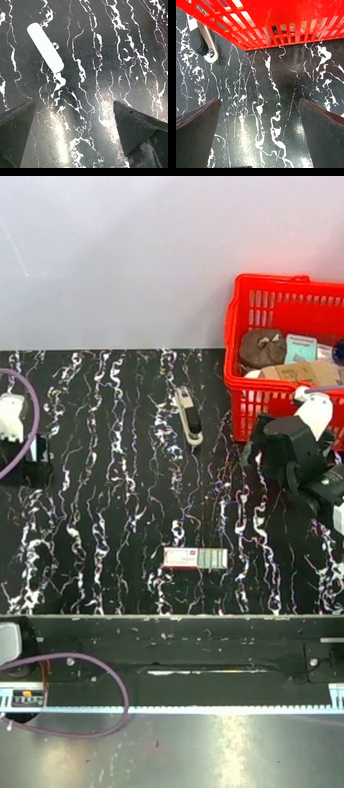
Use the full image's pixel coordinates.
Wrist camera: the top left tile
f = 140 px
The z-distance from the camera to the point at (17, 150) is 102 mm.
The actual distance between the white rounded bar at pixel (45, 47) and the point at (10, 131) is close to 196 mm.
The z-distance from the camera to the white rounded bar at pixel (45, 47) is 256 mm.
